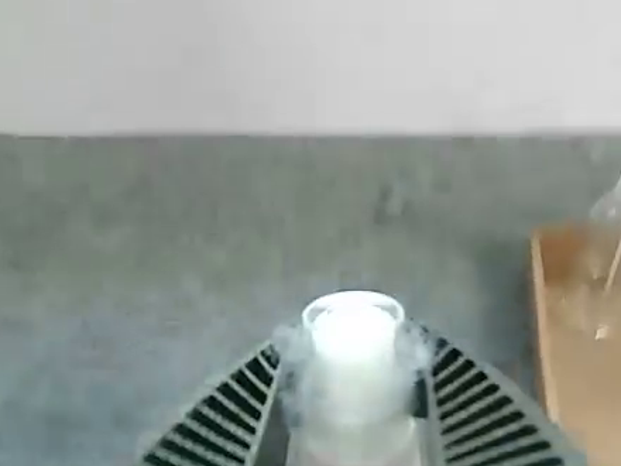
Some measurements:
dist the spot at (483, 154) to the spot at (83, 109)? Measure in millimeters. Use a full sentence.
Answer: The vector from the spot at (483, 154) to the spot at (83, 109) has a length of 344 mm.
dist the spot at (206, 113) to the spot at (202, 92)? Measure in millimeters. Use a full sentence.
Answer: The vector from the spot at (206, 113) to the spot at (202, 92) has a length of 21 mm.
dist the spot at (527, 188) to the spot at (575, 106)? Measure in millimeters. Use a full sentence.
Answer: The vector from the spot at (527, 188) to the spot at (575, 106) has a length of 80 mm.
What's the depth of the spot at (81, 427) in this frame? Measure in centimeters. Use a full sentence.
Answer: From where the picture was taken, the spot at (81, 427) is about 38.0 cm away.
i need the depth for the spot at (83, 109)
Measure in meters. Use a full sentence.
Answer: The z-distance from the camera to the spot at (83, 109) is 0.568 m.
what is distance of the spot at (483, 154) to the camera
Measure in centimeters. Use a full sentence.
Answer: Along the camera's viewing axis, the spot at (483, 154) is 50.5 cm out.
